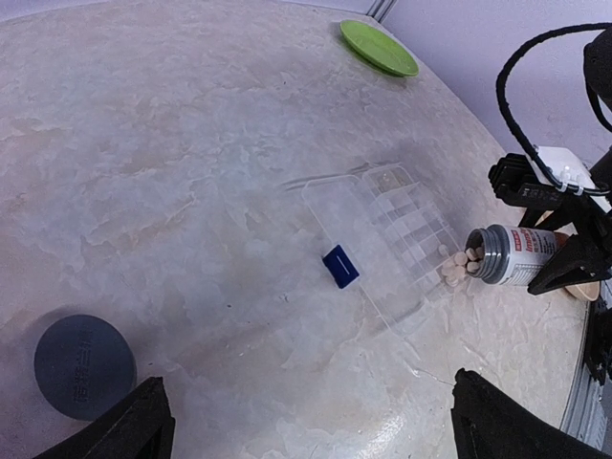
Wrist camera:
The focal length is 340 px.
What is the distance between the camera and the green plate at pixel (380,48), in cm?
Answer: About 50.5 cm
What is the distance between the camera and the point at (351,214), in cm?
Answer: About 27.4 cm
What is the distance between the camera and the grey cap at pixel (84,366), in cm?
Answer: About 12.3 cm
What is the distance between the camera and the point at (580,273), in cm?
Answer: About 21.1 cm
